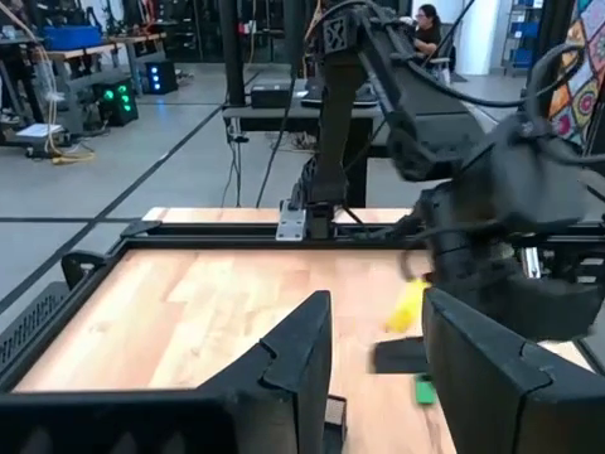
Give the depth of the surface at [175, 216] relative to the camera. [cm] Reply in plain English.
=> The depth of the surface at [175, 216] is 89.0 cm.
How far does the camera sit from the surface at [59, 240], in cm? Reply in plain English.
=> Seen from the camera, the surface at [59, 240] lies at a depth of 252.7 cm.
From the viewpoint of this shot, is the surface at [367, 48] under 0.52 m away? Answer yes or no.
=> yes
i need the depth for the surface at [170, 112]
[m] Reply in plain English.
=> From the lens, the surface at [170, 112] is about 5.222 m away.
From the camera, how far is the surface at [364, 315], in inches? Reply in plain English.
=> The camera sees the surface at [364, 315] at a depth of 23.7 in.
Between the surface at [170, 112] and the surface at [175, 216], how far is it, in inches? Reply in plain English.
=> The segment joining the surface at [175, 216] and the surface at [170, 112] has a length of 186.9 in.
